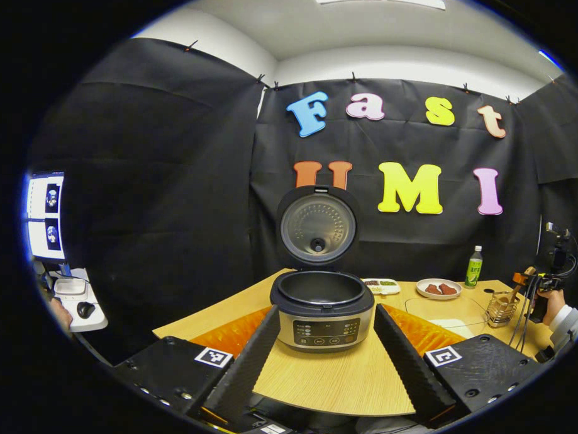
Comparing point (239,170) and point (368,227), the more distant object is point (239,170).
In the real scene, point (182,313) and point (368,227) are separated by 108.2 cm, point to point.
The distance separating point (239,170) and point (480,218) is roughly 133.2 cm.
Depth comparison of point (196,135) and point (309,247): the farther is point (196,135).
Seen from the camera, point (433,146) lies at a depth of 76.9 cm.
